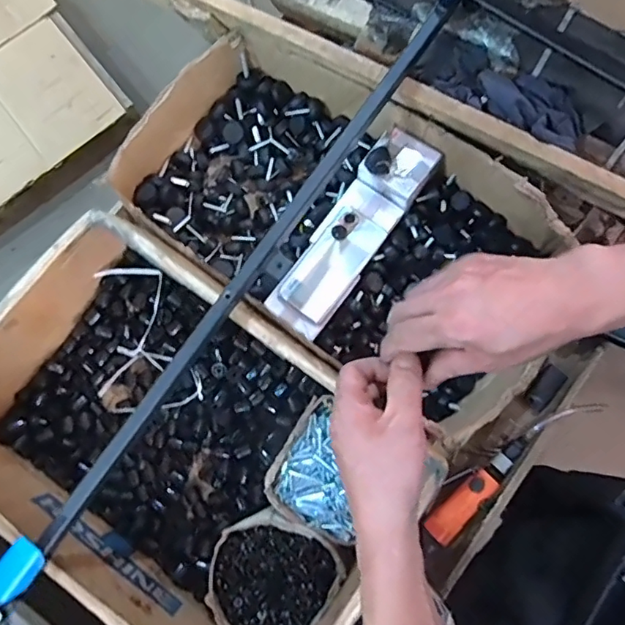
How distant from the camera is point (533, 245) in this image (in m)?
0.744

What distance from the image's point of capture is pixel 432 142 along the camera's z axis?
711mm

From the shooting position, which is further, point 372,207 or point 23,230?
point 23,230

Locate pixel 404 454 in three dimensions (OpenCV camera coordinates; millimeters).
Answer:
(70, 107, 402)

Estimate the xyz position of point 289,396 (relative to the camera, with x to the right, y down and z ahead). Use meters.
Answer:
(-0.032, 0.115, 0.725)

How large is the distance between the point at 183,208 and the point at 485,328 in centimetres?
53.9

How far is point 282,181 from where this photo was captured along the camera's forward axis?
801 millimetres

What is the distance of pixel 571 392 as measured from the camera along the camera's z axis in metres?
0.757

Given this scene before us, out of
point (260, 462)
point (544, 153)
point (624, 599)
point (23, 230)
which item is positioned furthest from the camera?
point (23, 230)

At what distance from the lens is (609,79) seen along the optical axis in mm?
602

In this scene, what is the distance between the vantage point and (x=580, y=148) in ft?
2.217

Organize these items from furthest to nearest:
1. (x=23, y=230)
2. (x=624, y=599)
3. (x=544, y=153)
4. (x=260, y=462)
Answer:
(x=23, y=230), (x=260, y=462), (x=544, y=153), (x=624, y=599)

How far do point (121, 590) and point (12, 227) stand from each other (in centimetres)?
123.1

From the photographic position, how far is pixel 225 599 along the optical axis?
647 millimetres

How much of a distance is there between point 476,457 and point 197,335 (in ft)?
1.505

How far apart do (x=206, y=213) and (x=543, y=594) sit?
2.280ft

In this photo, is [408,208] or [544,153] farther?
[408,208]

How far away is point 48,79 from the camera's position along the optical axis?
1522 millimetres

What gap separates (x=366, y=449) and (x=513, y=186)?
0.436 meters

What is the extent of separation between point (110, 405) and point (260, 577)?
1.014 feet

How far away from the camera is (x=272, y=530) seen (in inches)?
26.16

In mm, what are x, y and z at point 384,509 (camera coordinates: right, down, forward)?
(54, 146, 394)

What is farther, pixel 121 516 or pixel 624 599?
pixel 121 516
